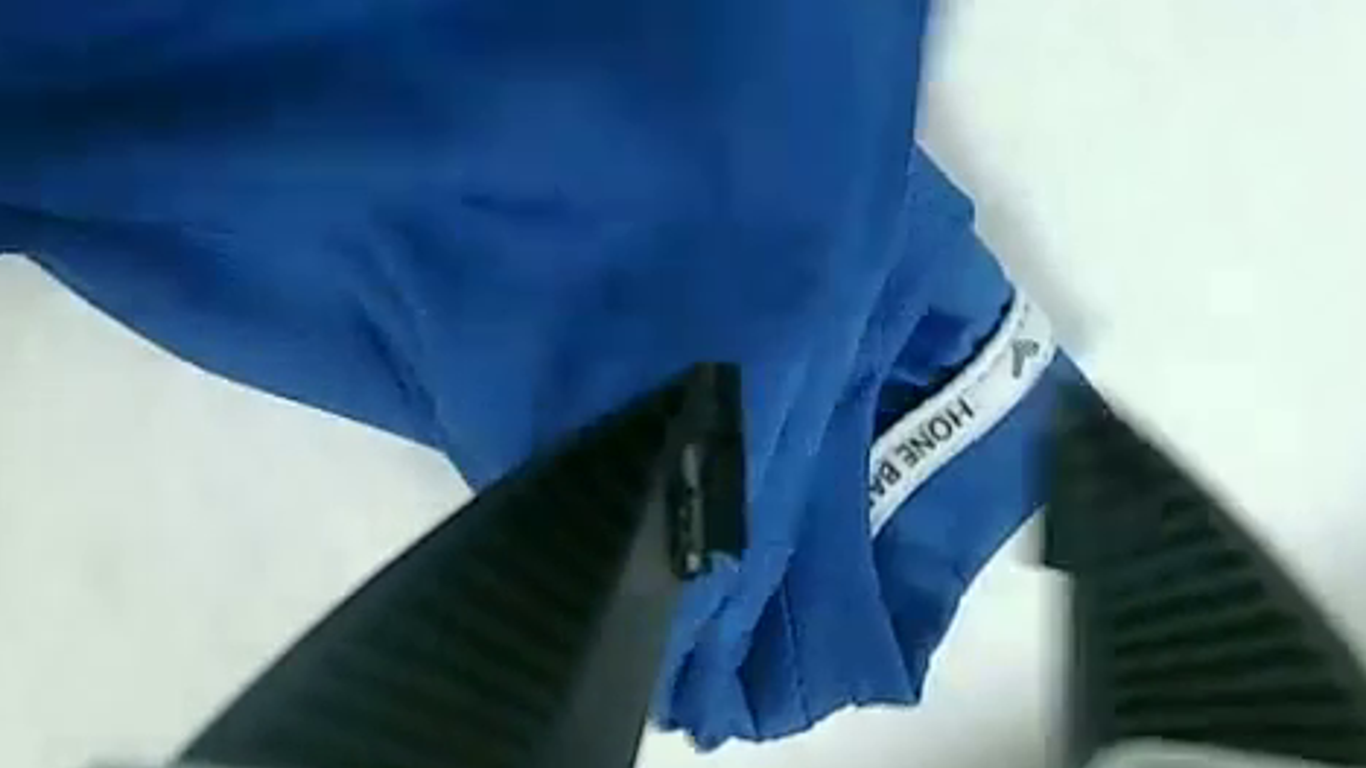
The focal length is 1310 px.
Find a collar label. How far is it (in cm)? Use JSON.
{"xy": [964, 398], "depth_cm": 19.0}
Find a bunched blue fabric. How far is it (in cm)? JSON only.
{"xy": [442, 77], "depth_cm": 16.7}
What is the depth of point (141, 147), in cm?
16.7
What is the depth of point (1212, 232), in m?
0.204
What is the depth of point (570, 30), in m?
0.167
